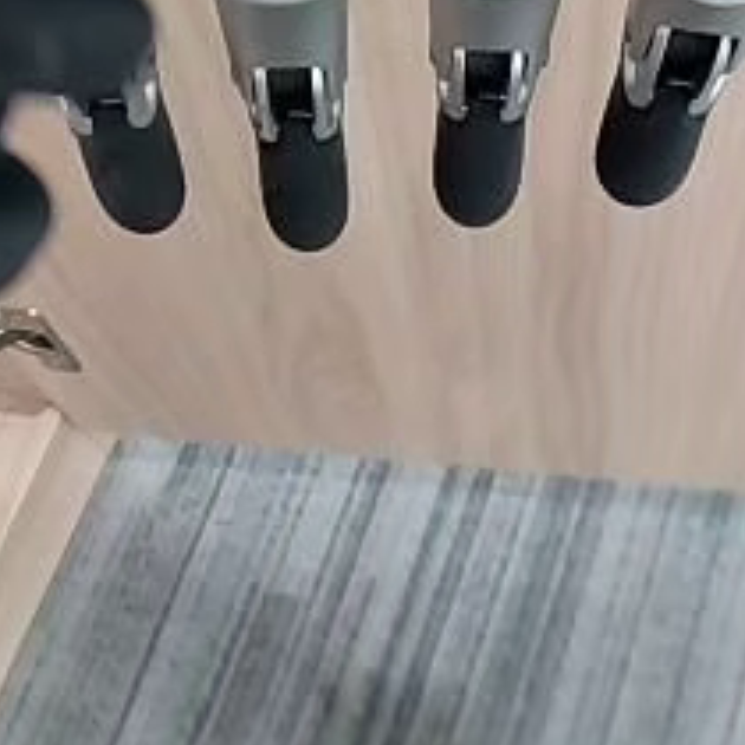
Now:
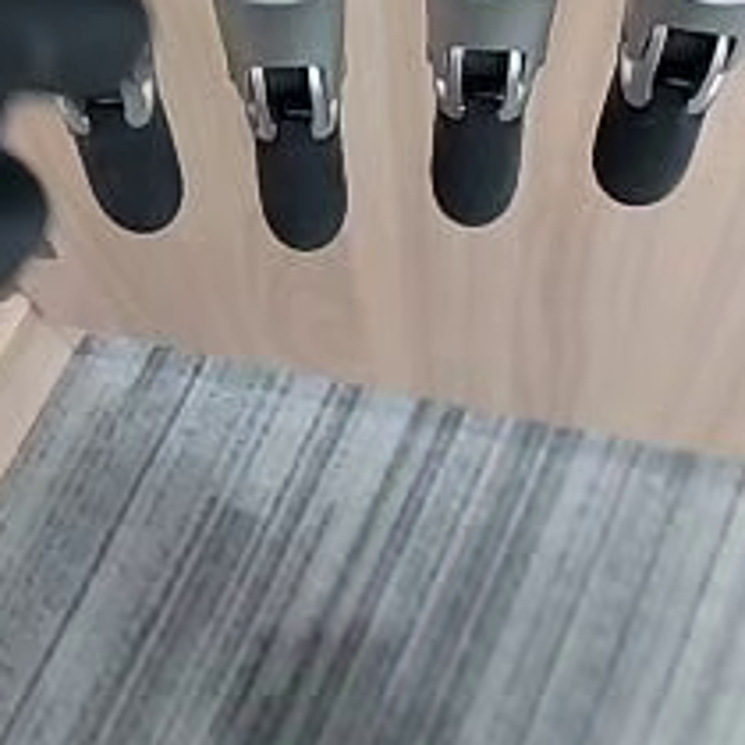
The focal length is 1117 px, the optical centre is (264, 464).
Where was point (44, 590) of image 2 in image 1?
[96, 692]
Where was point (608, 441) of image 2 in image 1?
[641, 489]
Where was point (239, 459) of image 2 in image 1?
[276, 544]
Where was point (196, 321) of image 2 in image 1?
[217, 412]
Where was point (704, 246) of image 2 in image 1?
[698, 295]
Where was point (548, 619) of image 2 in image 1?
[601, 673]
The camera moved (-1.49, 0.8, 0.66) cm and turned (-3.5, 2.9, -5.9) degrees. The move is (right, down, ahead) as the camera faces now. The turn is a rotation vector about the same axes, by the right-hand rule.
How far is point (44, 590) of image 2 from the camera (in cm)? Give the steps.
In image 1: (96, 692)
Lens distortion: small
With the camera's turn undone = (96, 692) rotated by (3.5, -2.9, 5.9) degrees = (21, 602)
Disparity in x = 21 − 44 = -23 px
Pixels from centre = 21 − 264 = -243 px
Depth = (focal length × move right − pixels from centre × move ahead) / disparity = (1117 × (-1.49) − (-243) × 0.66) / (-23) = (-1664.33 − (-160.38)) / (-23) = -1503.95 / (-23) = 65.4 cm
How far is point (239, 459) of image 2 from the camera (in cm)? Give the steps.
In image 1: (276, 544)
Lens distortion: small
With the camera's turn undone = (276, 544) rotated by (3.5, -2.9, 5.9) degrees = (215, 474)
Disparity in x = 215 − 239 = -24 px
Pixels from centre = 215 − 264 = -49 px
Depth = (focal length × move right − pixels from centre × move ahead) / disparity = (1117 × (-1.49) − (-49) × 0.66) / (-24) = (-1664.33 − (-32.34)) / (-24) = -1631.99 / (-24) = 68.0 cm
